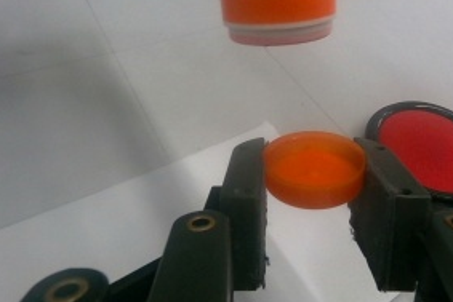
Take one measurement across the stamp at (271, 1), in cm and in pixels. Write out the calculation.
Physical span ≈ 2.5 cm
Edge pixels: (221, 1), (335, 1)
Apparent span = 335 − 221 = 114 px
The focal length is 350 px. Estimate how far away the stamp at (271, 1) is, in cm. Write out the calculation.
Depth = focal length × physical span / apparent span = 350 × 2.5 / 114 = 7.7 cm
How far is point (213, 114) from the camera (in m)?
0.194
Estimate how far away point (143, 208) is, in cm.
15.3
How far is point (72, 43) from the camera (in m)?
0.222
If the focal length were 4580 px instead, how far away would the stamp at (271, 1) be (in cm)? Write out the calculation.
Depth = focal length × physical span / apparent span = 4580 × 2.5 / 114 = 100.4 cm
